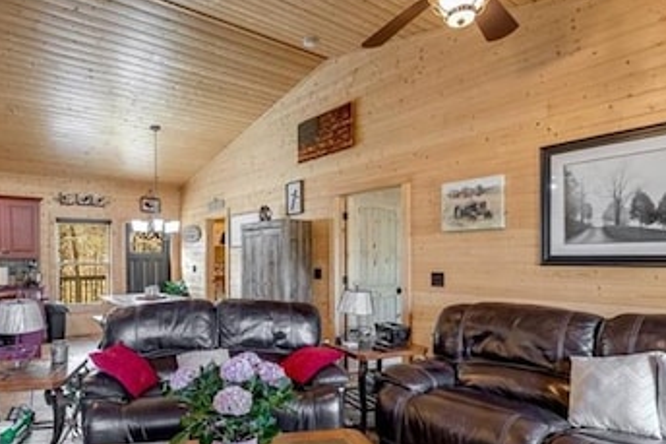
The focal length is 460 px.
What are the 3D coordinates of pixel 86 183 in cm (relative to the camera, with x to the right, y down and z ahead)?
(-443, -68, 784)

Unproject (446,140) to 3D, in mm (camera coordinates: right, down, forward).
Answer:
(960, -699, 4413)

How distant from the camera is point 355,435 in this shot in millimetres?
2206

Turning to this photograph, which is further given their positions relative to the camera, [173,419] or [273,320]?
[273,320]

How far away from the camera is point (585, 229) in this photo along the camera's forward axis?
3553mm

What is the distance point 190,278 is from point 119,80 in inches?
167

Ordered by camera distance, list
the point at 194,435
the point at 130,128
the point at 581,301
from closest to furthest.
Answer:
the point at 194,435 < the point at 581,301 < the point at 130,128

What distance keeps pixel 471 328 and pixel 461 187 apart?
4.32 feet

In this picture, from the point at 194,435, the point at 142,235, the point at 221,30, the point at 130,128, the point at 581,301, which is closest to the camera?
the point at 194,435

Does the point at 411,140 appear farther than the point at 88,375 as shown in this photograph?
Yes

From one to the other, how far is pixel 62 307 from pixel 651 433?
24.0ft

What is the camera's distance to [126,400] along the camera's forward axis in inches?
104

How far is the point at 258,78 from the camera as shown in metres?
5.64

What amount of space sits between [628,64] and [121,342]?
3979mm

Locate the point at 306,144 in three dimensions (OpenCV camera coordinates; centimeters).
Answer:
(-37, -92, 579)

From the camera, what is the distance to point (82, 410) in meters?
2.50

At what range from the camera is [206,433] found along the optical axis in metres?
1.56

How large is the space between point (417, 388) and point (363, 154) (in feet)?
9.13

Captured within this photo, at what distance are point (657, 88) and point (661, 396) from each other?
193cm

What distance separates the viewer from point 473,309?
3.60m

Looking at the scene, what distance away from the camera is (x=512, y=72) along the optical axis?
4.00 m

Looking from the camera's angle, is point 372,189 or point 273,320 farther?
point 372,189

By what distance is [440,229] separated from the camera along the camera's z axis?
4401 mm
